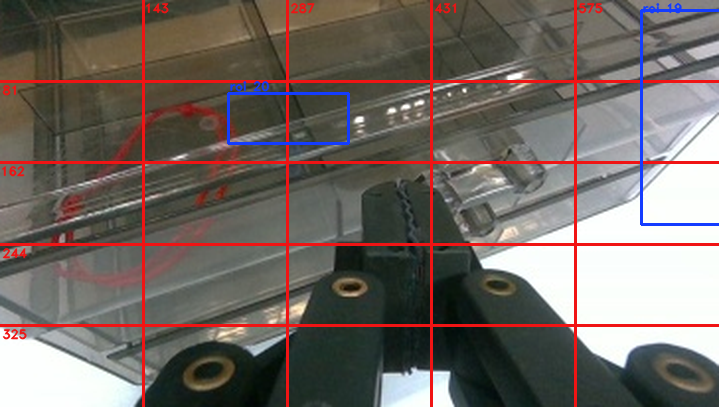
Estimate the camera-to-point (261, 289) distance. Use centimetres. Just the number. 14.2
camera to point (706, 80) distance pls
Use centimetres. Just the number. 13.3
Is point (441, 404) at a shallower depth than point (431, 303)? nope
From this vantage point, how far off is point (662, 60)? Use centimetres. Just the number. 12.5
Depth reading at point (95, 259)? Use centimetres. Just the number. 9.6
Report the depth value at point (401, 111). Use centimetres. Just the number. 10.6
